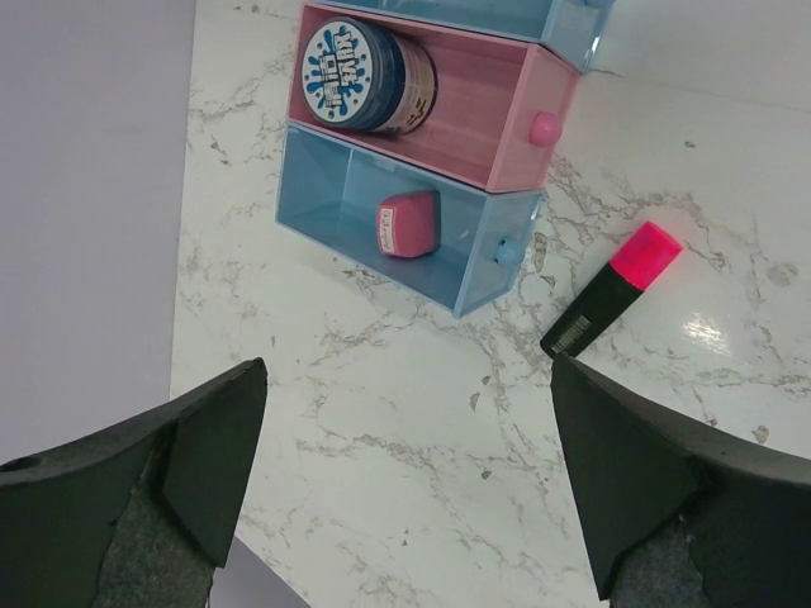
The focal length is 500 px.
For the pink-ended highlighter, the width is 1 in.
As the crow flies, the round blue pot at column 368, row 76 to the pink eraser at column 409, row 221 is 4 in.
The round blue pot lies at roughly 12 in from the camera.
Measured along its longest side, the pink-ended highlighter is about 4 in.
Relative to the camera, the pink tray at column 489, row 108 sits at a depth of 13 in.
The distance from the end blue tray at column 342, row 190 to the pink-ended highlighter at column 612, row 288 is 9 in.
